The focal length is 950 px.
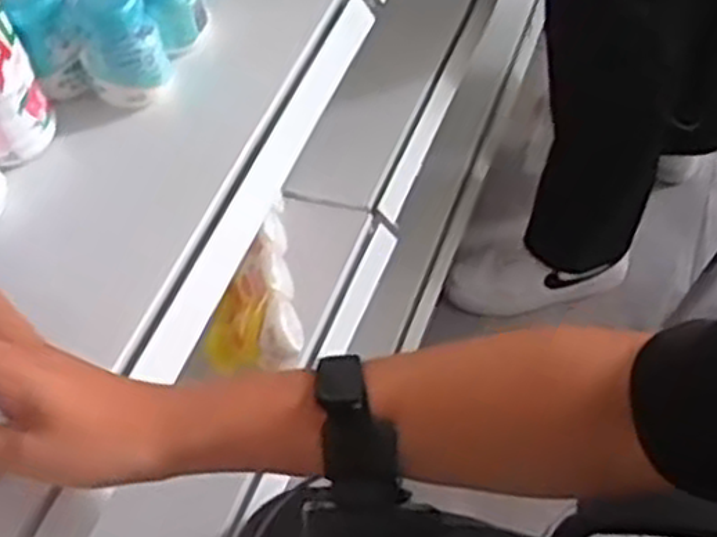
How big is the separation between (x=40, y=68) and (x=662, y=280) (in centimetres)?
117.6

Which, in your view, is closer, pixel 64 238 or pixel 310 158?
pixel 64 238

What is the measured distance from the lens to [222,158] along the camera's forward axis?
0.714 meters

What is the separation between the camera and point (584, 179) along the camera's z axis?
127.0cm

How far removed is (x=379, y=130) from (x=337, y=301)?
0.192 meters

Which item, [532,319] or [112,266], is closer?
[112,266]

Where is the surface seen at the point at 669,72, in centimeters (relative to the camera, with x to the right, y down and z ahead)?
(38.1, -24.0, 116.5)

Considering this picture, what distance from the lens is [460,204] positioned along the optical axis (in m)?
1.425

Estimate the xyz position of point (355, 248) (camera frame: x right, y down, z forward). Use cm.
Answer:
(-0.3, -2.0, 97.4)

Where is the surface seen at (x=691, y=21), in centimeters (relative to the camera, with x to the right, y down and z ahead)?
(39.2, -29.1, 111.9)

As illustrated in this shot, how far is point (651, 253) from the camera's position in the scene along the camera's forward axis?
61.40 inches

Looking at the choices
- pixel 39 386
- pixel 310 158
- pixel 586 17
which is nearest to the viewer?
pixel 39 386

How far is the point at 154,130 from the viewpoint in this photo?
0.679 m

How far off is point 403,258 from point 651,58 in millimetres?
425

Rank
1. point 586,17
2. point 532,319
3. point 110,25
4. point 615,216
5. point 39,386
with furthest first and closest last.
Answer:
point 532,319
point 615,216
point 586,17
point 110,25
point 39,386

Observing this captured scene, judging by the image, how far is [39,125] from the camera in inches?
25.47

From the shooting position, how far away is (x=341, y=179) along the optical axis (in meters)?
0.984

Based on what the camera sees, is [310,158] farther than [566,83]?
No

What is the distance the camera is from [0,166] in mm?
638

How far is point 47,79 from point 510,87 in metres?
0.987

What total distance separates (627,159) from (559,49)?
191mm

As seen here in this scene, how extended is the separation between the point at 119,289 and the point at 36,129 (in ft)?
0.396

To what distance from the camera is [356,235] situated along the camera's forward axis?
976 millimetres
